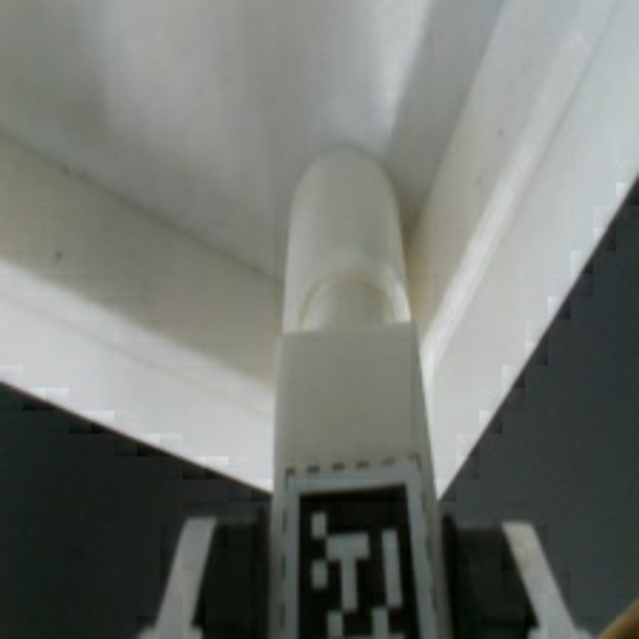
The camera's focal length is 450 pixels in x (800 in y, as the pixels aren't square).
**Question:** Is the spot at pixel (537, 403) more remote from the camera than the spot at pixel (472, 303)? Return a boolean.
**Answer:** true

**Question:** Is the spot at pixel (580, 400) more remote from the camera than the spot at pixel (583, 78)? Return a boolean.
**Answer:** true

**Question:** Is the spot at pixel (41, 503) more remote from the camera than the spot at pixel (554, 343)? Return a boolean.
**Answer:** true

**Question:** At what distance from the camera does the spot at pixel (269, 409) appear?
**Answer:** That's 13.0 cm.

**Question:** How far from the spot at pixel (554, 343) is the spot at pixel (269, 409)?
**Answer:** Around 10.1 cm.

